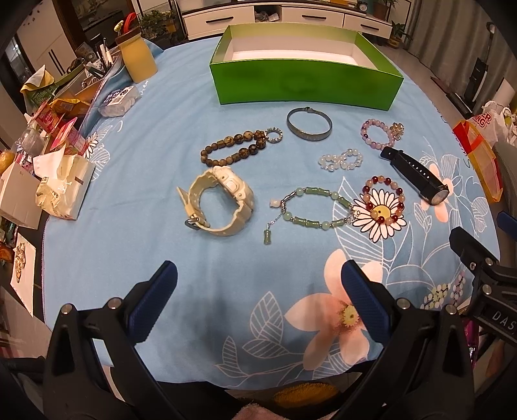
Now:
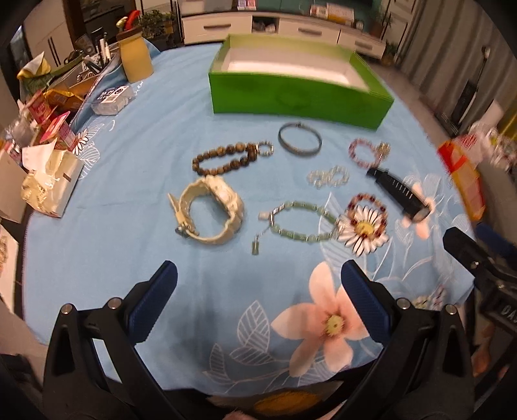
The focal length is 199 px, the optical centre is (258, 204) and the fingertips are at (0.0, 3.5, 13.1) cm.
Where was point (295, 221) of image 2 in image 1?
[308, 207]
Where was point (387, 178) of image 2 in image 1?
[402, 159]
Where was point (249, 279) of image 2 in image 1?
[261, 270]
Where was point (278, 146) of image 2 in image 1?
[287, 132]
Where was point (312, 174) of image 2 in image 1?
[324, 158]
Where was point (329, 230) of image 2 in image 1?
[343, 216]
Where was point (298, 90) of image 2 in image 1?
[304, 75]
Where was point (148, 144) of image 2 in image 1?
[156, 141]
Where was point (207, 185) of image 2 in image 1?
[215, 176]
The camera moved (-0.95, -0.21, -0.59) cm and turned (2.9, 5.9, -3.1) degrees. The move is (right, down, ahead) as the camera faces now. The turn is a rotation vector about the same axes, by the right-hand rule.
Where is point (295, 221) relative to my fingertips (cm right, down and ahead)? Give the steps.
Match in image 1: (308, 207)
Lens distortion: small
Without the rotation = (308, 207) rotated by (-2.9, -5.9, 3.1) degrees = (286, 219)
Disparity in x = 286 - 295 = -9 px, too small to triangulate
Estimated depth ≈ 20.3 cm
Right of the camera = (x - centre x) × depth / focal length = (295 - 258) × 20.3 / 199 = 3.8 cm
Down from the camera = (y - centre y) × depth / focal length = (221 - 204) × 20.3 / 199 = 1.7 cm
From the fingertips = (right, down, depth) - fingertips = (3.8, 1.7, 20.3) - (0.0, 3.5, 13.1) = (3.8, -1.8, 7.2) cm
Between the fingers? no
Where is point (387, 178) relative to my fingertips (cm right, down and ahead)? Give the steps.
Match in image 1: (402, 159)
Lens distortion: too large to triangulate
Estimated depth ≈ 21.6 cm
Right of the camera ≈ 16.7 cm
Down from the camera ≈ -3.4 cm
From the fingertips = (right, down, depth) - fingertips = (16.7, -3.4, 21.6) - (0.0, 3.5, 13.1) = (16.7, -6.9, 8.5) cm
Between the fingers? no
